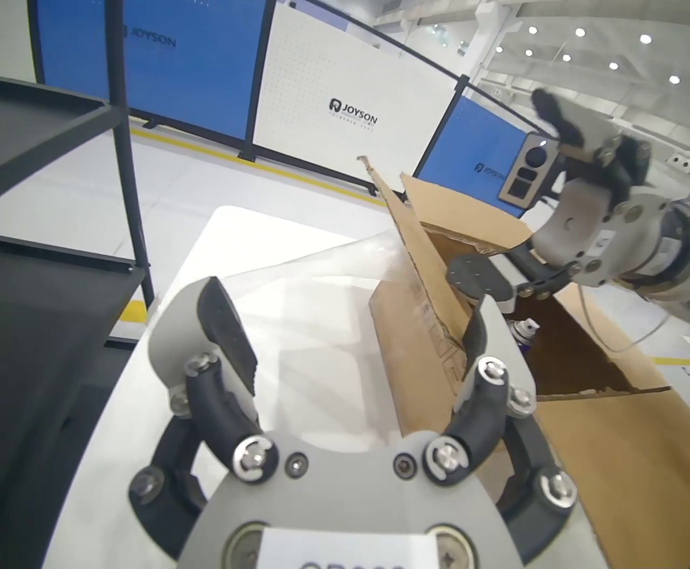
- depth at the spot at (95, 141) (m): 1.530
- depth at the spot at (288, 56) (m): 1.730
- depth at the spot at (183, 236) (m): 1.277
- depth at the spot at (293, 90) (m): 1.875
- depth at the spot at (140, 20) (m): 1.442
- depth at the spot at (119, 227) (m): 1.148
